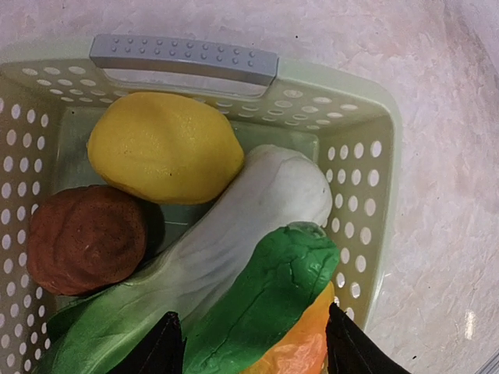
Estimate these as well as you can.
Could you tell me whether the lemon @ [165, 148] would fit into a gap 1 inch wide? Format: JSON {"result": false}
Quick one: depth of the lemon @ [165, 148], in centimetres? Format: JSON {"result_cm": 12.0}
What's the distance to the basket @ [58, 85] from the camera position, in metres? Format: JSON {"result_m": 0.119}
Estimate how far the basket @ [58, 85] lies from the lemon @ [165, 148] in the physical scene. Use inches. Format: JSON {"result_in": 3.1}
